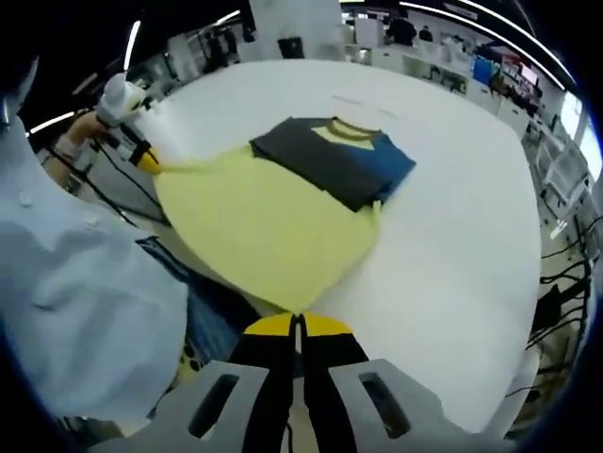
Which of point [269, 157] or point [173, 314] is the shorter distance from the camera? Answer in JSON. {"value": "point [173, 314]"}
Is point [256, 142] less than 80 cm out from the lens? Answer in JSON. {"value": true}
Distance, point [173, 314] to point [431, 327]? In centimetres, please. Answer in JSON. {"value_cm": 28.3}
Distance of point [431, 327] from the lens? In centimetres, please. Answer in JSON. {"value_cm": 18.7}
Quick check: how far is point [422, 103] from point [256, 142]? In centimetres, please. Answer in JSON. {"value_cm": 59.6}
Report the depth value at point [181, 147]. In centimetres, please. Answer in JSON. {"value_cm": 52.0}
